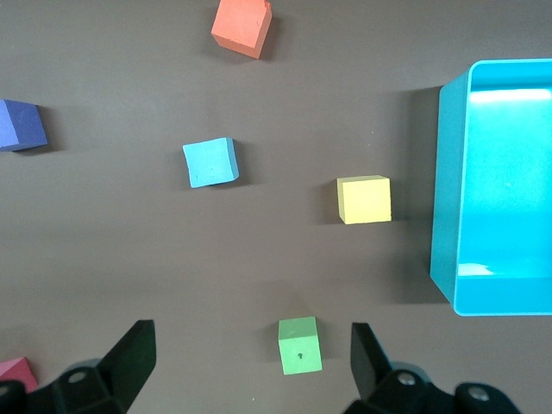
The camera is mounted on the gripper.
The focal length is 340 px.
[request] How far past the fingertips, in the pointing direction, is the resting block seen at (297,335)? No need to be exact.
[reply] 33 centimeters.
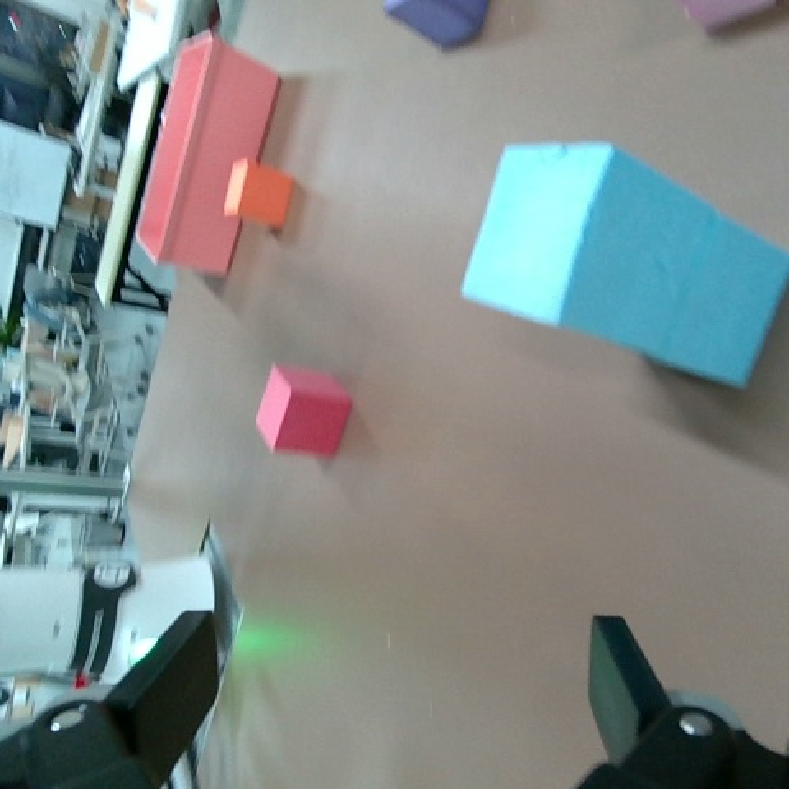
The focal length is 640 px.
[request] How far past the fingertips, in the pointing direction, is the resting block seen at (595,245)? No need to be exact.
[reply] 6 centimeters.
